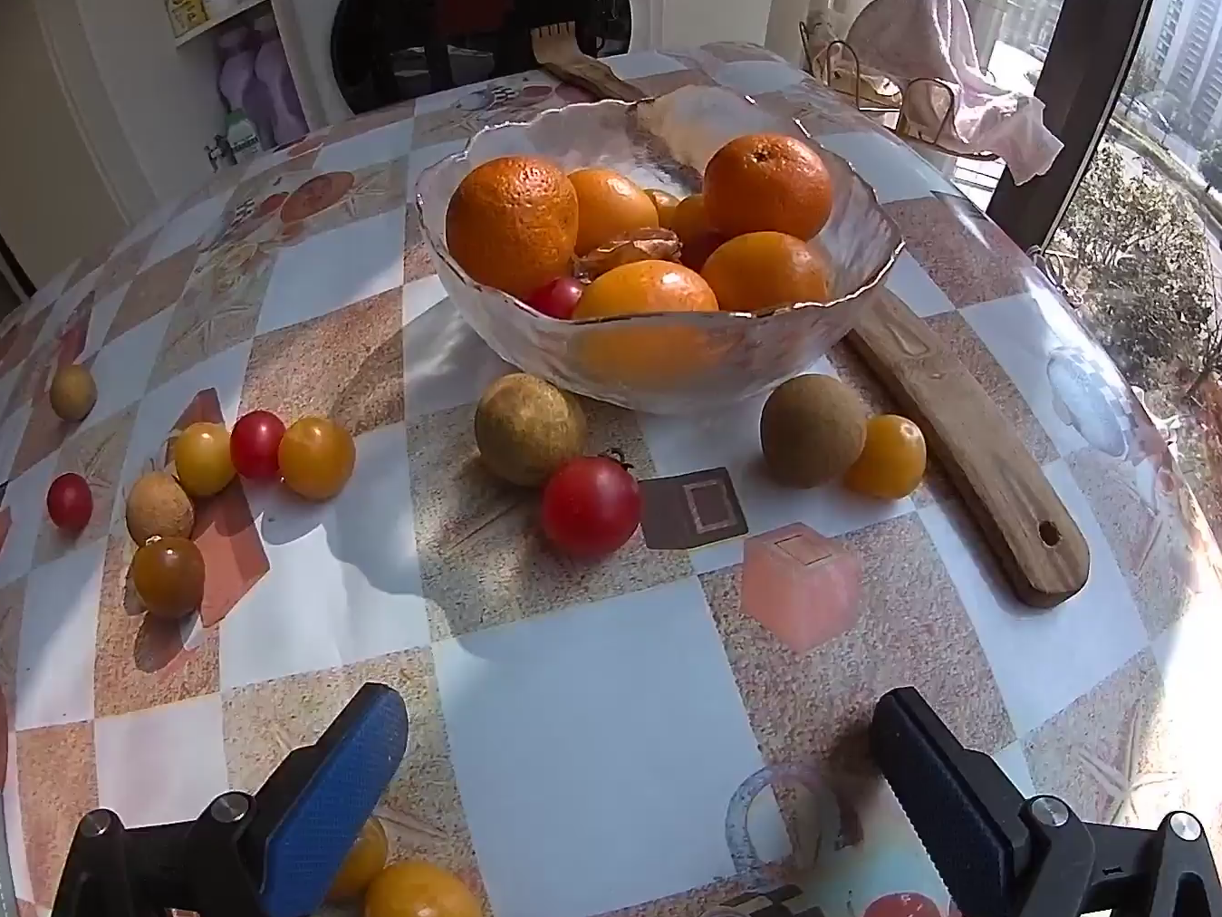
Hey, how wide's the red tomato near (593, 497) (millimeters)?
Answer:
Probably around 21 millimeters.
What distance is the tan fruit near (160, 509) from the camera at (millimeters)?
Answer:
Looks like 114 millimeters.
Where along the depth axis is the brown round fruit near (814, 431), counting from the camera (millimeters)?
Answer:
Looks like 119 millimeters.
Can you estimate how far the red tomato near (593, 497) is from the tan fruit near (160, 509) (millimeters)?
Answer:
I'd say 123 millimeters.
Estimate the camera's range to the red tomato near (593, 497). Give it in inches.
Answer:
Roughly 4.6 inches.
